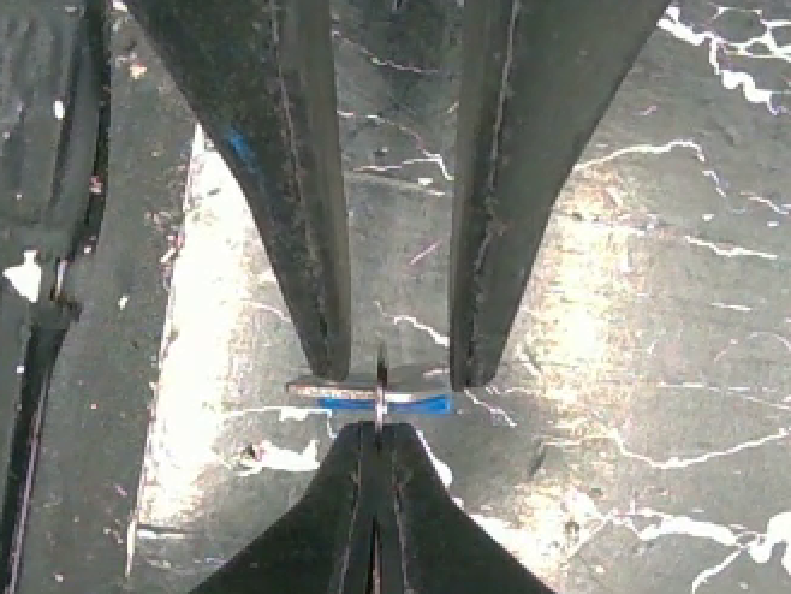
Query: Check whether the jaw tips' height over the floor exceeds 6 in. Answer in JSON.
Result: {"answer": false}
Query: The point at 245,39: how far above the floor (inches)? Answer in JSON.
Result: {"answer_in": 6.5}
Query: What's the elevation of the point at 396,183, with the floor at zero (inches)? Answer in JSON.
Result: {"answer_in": 0.0}
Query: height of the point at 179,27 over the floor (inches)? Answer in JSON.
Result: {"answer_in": 6.6}
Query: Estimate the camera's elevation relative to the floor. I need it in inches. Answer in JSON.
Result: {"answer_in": 10.0}
